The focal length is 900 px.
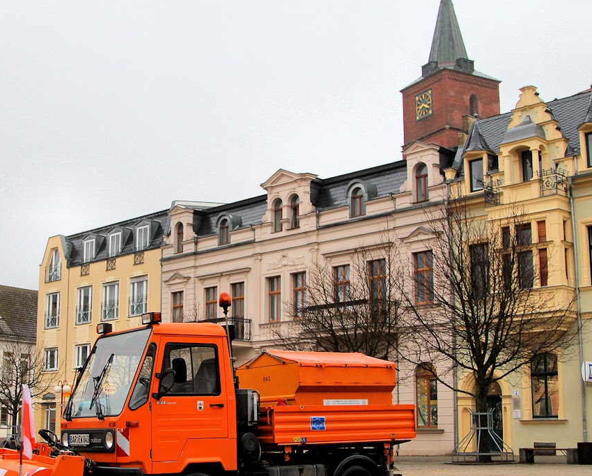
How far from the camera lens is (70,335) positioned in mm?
50651

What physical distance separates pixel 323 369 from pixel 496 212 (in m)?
19.6

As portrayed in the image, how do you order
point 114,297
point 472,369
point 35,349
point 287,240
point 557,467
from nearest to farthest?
1. point 557,467
2. point 472,369
3. point 287,240
4. point 114,297
5. point 35,349

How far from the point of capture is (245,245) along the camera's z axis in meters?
41.6

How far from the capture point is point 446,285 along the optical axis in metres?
30.4

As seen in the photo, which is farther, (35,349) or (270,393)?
(35,349)

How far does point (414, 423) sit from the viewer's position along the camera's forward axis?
45.4 feet

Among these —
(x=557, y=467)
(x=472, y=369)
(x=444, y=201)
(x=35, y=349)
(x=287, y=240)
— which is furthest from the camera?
(x=35, y=349)

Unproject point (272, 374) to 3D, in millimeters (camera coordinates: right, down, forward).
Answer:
(-342, 2002, 13219)

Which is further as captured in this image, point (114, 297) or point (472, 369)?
point (114, 297)

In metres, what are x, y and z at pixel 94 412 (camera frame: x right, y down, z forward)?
(-2.61, 2.25, 11.61)

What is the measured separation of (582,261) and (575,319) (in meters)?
1.99

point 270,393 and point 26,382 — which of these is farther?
point 26,382

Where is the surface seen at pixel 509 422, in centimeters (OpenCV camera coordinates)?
(744, 644, 3156)

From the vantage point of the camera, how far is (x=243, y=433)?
40.3 ft

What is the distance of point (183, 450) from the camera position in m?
11.5

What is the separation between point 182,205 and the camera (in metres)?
45.6

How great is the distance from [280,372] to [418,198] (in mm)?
23126

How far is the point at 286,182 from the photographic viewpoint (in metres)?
40.3

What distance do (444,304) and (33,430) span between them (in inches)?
802

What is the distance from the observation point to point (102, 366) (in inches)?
474

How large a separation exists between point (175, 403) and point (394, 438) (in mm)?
3700

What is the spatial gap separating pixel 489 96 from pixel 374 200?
25174 mm
